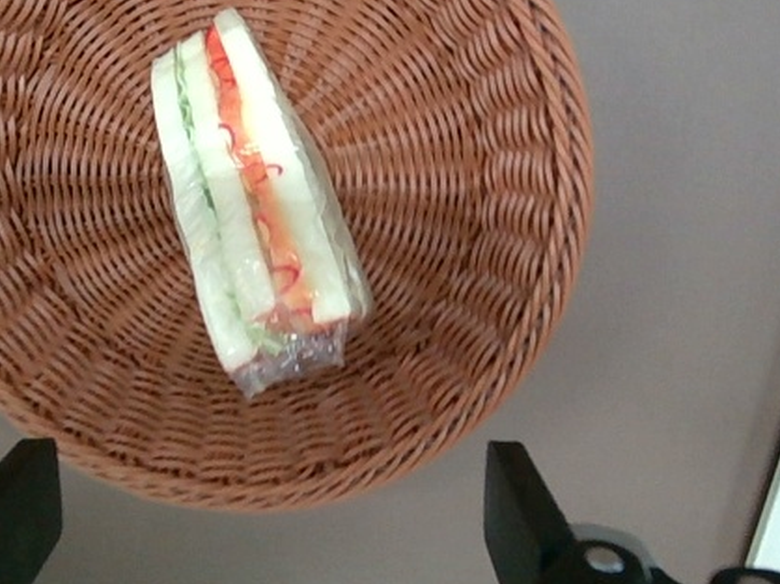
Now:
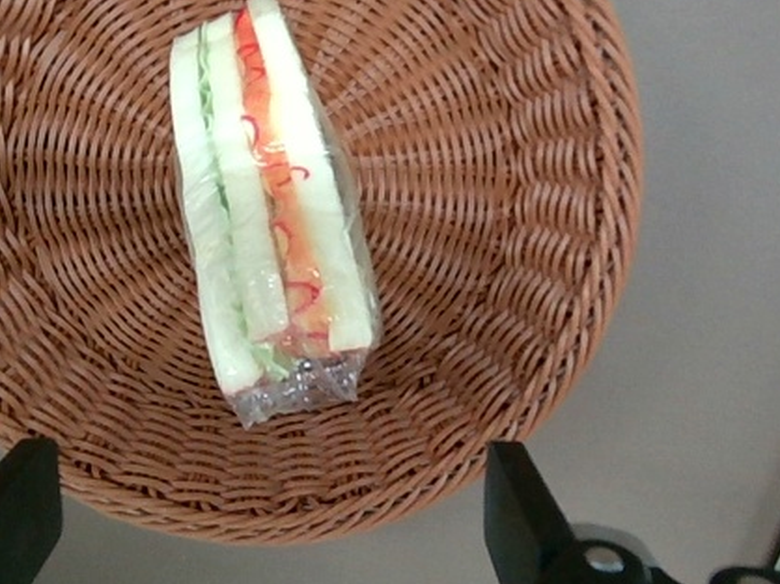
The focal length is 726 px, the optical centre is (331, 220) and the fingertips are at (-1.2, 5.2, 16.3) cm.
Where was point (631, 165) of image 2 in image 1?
[580, 127]
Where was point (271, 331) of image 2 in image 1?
[260, 311]
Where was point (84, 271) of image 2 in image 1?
[99, 281]
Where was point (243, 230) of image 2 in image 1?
[228, 226]
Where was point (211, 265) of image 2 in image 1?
[204, 260]
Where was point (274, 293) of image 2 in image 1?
[259, 278]
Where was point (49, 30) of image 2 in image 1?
[40, 66]
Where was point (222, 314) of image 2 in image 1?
[218, 301]
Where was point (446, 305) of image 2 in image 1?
[433, 273]
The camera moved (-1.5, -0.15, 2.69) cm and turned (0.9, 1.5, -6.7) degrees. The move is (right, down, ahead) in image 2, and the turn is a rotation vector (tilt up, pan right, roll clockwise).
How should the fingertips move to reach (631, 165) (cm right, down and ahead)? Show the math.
Match in image 1: (580, 127)
Lens distortion: small
Without the rotation = (580, 127) rotated by (-0.9, -1.5, 6.7) degrees = (567, 168)
Disparity in x = 567 − 631 = -64 px
Pixels from centre = 567 − 331 = 236 px
Depth = (focal length × move right − pixels from centre × move ahead) / disparity = (726 × (-1.5) − 236 × 2.69) / (-64) = (-1089 − 634.84) / (-64) = -1723.84 / (-64) = 26.9 cm
Right of the camera = (x − centre x) × depth / focal length = (631 − 331) × 26.9 / 726 = 11.1 cm
Down from the camera = (y − centre y) × depth / focal length = (165 − 220) × 26.9 / 726 = -2.0 cm
From the fingertips = (right, down, depth) − fingertips = (11.1, -2.0, 26.9) − (-1.2, 5.2, 16.3) = (12.3, -7.2, 10.6) cm
Would the fingertips close on that exact spot? no
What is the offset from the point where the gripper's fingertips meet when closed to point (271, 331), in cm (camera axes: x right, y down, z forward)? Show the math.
Match in image 1: (260, 311)
Lens distortion: small
Without the rotation = (260, 311) rotated by (-0.9, -1.5, 6.7) degrees = (230, 313)
Disparity in x = 230 − 271 = -41 px
Pixels from centre = 230 − 331 = -101 px
Depth = (focal length × move right − pixels from centre × move ahead) / disparity = (726 × (-1.5) − (-101) × 2.69) / (-41) = (-1089 − (-271.69)) / (-41) = -817.31 / (-41) = 19.9 cm
Right of the camera = (x − centre x) × depth / focal length = (271 − 331) × 19.9 / 726 = -1.6 cm
Down from the camera = (y − centre y) × depth / focal length = (331 − 220) × 19.9 / 726 = 3.0 cm
From the fingertips = (right, down, depth) − fingertips = (-1.6, 3.0, 19.9) − (-1.2, 5.2, 16.3) = (-0.4, -2.2, 3.6) cm
Would the fingertips close on that exact spot? no
